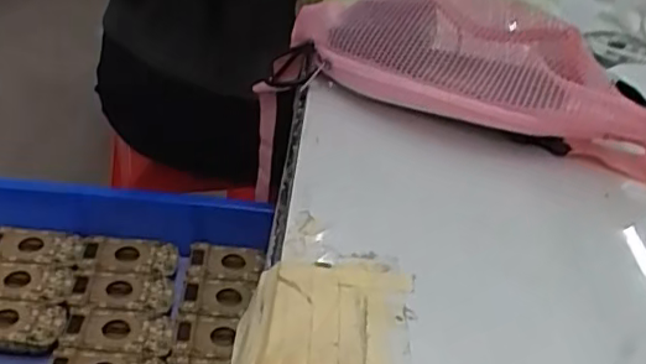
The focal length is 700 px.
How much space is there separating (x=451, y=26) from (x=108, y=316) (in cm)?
39.8

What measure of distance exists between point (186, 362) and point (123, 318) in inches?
3.08

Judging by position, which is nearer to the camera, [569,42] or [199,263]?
[569,42]

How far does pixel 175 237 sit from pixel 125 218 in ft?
0.177

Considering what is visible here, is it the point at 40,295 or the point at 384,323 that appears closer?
the point at 384,323

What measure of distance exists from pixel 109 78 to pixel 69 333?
1.410 feet

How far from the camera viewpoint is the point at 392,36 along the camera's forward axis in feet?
1.889

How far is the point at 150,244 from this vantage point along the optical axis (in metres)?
0.708

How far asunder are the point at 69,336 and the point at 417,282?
13.88 inches

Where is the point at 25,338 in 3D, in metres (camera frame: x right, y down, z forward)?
(-0.263, 0.138, 0.599)

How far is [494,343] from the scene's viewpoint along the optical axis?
356 mm

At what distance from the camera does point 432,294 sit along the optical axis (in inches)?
15.29

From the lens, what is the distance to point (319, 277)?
0.382m

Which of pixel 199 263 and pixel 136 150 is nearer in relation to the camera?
pixel 199 263

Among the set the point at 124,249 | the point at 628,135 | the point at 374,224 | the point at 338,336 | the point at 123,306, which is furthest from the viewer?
the point at 124,249

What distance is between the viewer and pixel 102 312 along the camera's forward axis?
2.074 feet

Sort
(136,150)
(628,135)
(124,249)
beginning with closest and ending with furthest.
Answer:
1. (628,135)
2. (124,249)
3. (136,150)

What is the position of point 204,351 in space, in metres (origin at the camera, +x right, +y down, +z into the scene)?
(-0.104, 0.149, 0.607)

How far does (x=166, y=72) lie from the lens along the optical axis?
0.892 m

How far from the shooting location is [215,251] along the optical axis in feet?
2.332

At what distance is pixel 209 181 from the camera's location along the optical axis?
1.034m

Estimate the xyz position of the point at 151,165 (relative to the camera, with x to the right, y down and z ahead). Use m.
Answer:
(-0.257, -0.025, 1.033)

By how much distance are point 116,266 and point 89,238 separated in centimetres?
4.9
